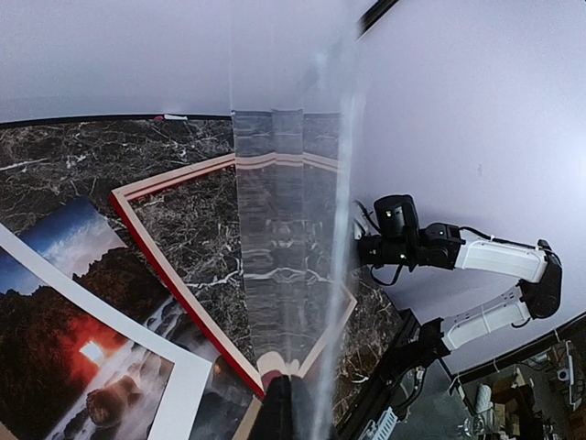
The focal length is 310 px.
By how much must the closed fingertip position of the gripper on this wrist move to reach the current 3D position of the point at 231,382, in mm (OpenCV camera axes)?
(-80, 177, 313)

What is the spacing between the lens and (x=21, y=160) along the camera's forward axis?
1.176 ft

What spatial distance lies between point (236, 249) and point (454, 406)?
792 mm

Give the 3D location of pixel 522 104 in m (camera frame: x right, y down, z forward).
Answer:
(0.577, -0.282, 0.576)

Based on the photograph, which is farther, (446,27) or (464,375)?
(464,375)

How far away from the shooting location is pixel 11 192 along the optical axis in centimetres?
32.8

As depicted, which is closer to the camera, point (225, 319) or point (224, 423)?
point (224, 423)

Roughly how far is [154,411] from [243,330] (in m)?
0.197

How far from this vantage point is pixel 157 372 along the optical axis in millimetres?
348

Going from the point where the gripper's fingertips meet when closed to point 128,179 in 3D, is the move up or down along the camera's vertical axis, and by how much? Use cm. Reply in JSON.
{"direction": "up", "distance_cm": 12.6}

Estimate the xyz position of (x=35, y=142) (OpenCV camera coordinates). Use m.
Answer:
(-0.407, -0.128, 0.388)

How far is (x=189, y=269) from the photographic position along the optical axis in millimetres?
478

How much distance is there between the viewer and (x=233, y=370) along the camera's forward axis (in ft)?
1.374

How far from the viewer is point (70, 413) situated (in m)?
0.248

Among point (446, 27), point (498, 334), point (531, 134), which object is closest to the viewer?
point (531, 134)

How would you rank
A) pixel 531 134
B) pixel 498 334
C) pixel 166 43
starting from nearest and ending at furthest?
pixel 166 43 < pixel 531 134 < pixel 498 334

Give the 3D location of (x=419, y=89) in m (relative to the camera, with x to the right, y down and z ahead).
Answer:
(0.353, -0.345, 0.724)

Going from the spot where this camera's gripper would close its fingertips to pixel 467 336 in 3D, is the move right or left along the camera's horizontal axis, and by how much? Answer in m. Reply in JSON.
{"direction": "right", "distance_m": 0.375}

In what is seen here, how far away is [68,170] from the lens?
1.352 feet

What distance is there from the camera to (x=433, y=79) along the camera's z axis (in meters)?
0.696

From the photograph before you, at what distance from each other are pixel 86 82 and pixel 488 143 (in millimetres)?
880

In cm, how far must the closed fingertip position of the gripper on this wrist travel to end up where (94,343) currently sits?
33.7

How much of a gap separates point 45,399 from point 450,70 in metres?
0.997

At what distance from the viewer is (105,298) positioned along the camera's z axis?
1.169ft

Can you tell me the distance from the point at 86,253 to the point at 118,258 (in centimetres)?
4.8

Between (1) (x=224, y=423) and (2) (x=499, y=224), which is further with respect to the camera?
(2) (x=499, y=224)

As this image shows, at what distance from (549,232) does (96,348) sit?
3.084 ft
